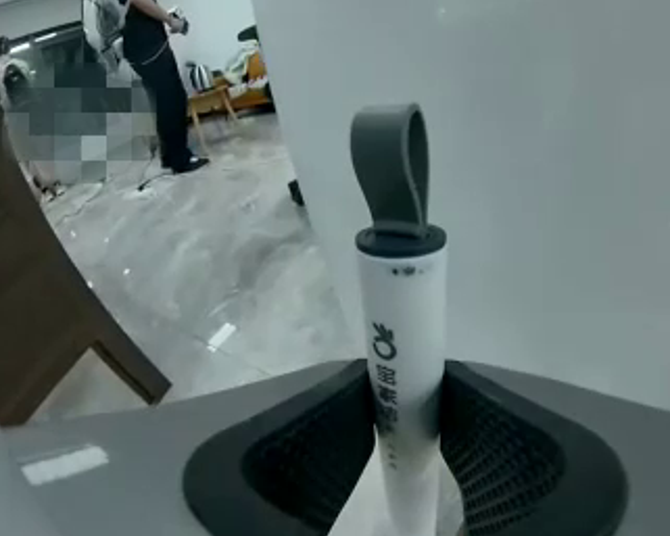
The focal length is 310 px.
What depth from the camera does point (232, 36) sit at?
10.942ft

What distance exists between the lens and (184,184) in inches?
70.34

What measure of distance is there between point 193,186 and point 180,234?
586mm

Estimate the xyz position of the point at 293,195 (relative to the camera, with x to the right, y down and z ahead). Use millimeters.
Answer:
(-157, -260, 1142)

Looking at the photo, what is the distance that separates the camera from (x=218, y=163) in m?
1.980

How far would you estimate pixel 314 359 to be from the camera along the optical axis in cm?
62.5

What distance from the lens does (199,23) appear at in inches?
134.45

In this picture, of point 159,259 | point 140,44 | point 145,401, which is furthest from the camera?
point 140,44

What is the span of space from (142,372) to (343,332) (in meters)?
0.406

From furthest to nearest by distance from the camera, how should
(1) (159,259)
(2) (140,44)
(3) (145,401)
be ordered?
(2) (140,44) → (1) (159,259) → (3) (145,401)

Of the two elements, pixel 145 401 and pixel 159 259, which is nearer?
pixel 145 401

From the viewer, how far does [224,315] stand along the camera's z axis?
79.8 centimetres

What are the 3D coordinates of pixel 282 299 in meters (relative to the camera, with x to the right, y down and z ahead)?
(-0.125, 0.076, 0.786)

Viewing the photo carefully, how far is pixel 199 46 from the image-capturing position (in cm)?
363.9

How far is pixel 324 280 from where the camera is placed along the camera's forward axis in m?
0.798

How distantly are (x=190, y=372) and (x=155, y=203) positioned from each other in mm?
1298

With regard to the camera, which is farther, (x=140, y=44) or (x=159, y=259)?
(x=140, y=44)

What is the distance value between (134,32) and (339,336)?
1.946 m

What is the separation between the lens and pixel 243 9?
9.953 ft

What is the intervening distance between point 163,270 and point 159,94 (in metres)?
1.312

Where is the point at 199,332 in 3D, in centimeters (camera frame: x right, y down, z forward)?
(-32.6, 16.0, 77.4)

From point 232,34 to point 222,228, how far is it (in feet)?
11.687

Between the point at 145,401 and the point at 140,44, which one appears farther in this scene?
the point at 140,44
